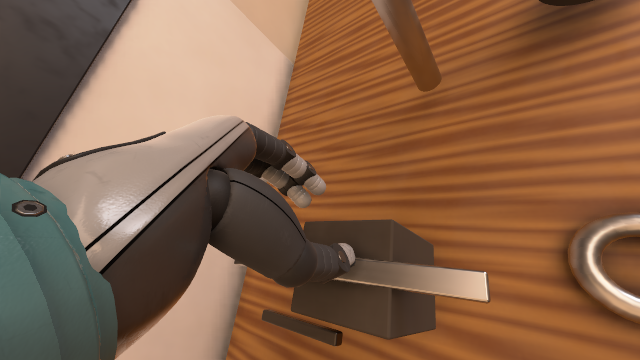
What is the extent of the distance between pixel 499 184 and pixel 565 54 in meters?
0.154

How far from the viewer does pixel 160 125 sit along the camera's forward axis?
0.380m

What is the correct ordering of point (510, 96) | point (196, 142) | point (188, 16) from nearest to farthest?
point (196, 142)
point (510, 96)
point (188, 16)

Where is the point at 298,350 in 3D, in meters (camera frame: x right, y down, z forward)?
(-0.028, 0.222, 0.319)

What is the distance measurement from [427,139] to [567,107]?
12.9 cm

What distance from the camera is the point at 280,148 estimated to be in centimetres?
16.0

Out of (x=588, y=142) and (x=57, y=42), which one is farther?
(x=57, y=42)

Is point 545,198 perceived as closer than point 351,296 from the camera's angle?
No

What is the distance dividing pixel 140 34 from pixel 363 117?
1.199 feet

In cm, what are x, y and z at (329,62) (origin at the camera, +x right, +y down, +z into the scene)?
(2.0, -25.0, 52.2)

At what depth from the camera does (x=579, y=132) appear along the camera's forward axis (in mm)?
225

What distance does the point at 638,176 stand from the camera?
19.3cm

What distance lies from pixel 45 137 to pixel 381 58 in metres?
0.472

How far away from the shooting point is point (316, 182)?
189 mm

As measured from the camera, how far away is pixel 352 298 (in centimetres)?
16.0

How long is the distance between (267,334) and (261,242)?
346mm

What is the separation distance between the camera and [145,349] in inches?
13.04

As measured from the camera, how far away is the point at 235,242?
0.274 feet

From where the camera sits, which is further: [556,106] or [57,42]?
[57,42]

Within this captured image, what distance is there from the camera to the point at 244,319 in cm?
39.9

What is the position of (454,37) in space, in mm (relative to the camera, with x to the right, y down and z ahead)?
(191, -202, 349)

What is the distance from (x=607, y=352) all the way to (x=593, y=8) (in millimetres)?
321

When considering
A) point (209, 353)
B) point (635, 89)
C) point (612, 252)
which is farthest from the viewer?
point (209, 353)
